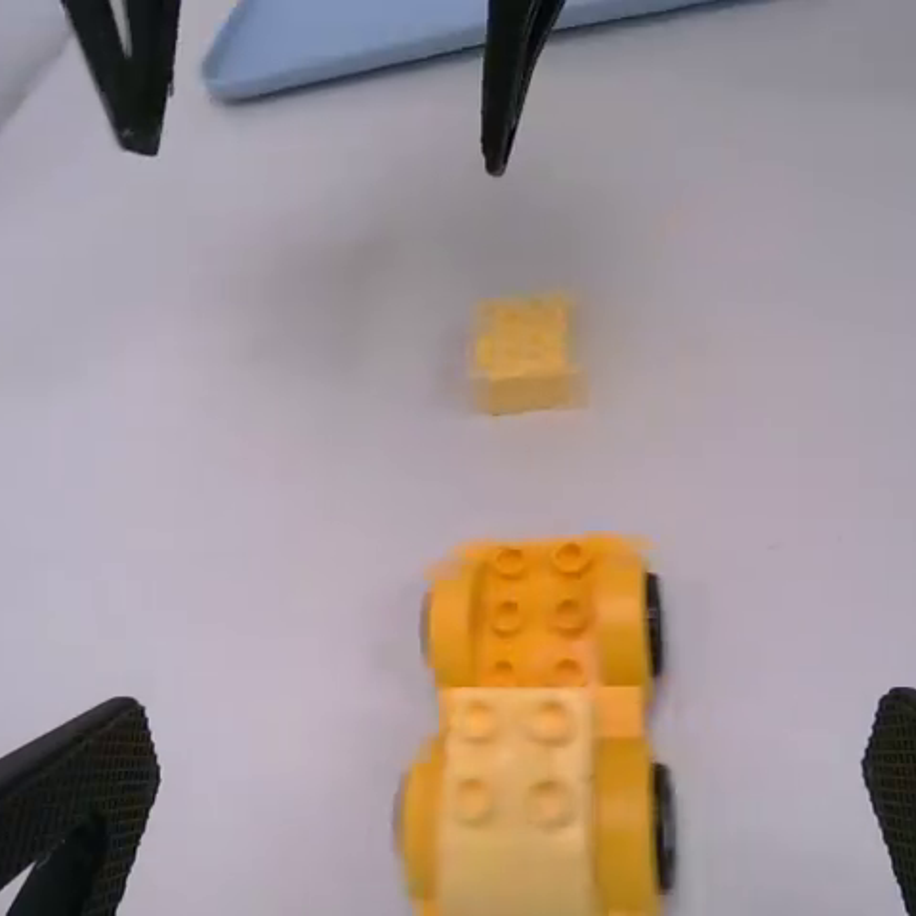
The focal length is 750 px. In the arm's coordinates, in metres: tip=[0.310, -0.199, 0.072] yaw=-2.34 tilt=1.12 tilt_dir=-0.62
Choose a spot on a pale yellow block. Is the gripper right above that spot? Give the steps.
Pale yellow block: pixel (514, 811)
Spot straight below the gripper: (616, 838)
Offset right in the picture ≈ -0.019 m
Offset up in the picture ≈ 0.005 m
Picture right, in the arm's axes = (cos(yaw), sin(yaw)) = (cos(-2.34), sin(-2.34)) = (-0.696, -0.718)
Picture up, in the arm's axes = (-sin(yaw), cos(yaw)) = (0.718, -0.696)
Move = offset right × picture right + offset up × picture up = -0.019 × (-0.696, -0.718) + 0.005 × (0.718, -0.696) = (0.017, 0.010) m
New position = tip + move = (0.310, -0.199) + (0.017, 0.010) = (0.327, -0.189) m
Length of the move = √(0.017² + 0.010²) = 0.01972 m
Lined up (within 0.02 m)? 0.01972 < 0.02, so yes
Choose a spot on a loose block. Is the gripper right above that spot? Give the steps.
Loose block: pixel (527, 355)
Spot straight below the gripper: (616, 838)
Offset right in the picture ≈ -0.018 m
Offset up in the picture ≈ 0.148 m
Picture right, in the arm's axes = (cos(yaw), sin(yaw)) = (cos(-2.34), sin(-2.34)) = (-0.696, -0.718)
Picture up, in the arm's axes = (-sin(yaw), cos(yaw)) = (0.718, -0.696)
Move = offset right × picture right + offset up × picture up = -0.018 × (-0.696, -0.718) + 0.148 × (0.718, -0.696) = (0.119, -0.090) m
New position = tip + move = (0.310, -0.199) + (0.119, -0.090) = (0.429, -0.289) m
Length of the move = √(0.119² + (-0.090)²) = 0.149 m
Lined up (within 0.02 m)? 0.149 ≥ 0.02, so no
